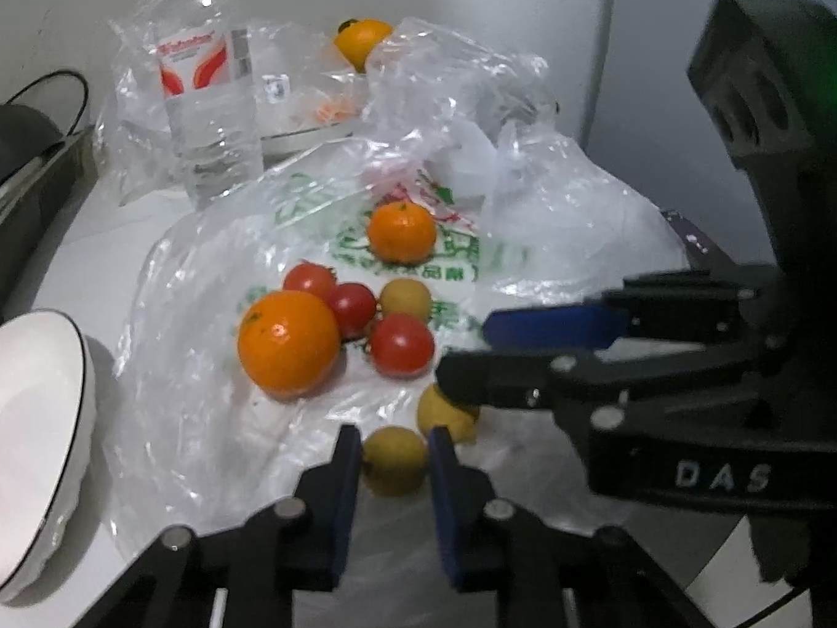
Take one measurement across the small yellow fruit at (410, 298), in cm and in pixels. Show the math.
Actual size ≈ 2.4 cm
Edges: (381, 293), (431, 303)
Apparent size = √((431 - 381)² + (303 - 293)²) = 51 px
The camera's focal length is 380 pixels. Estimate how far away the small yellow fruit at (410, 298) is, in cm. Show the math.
Depth = focal length · actual size / apparent size = 380 · 2.4 / 51 = 17.9 cm
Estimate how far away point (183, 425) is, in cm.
13.5
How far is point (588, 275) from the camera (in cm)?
21.1
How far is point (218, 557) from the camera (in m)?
0.065
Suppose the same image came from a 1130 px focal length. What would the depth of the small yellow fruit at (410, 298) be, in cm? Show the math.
Depth = focal length · actual size / apparent size = 1130 · 2.4 / 51 = 53.2 cm
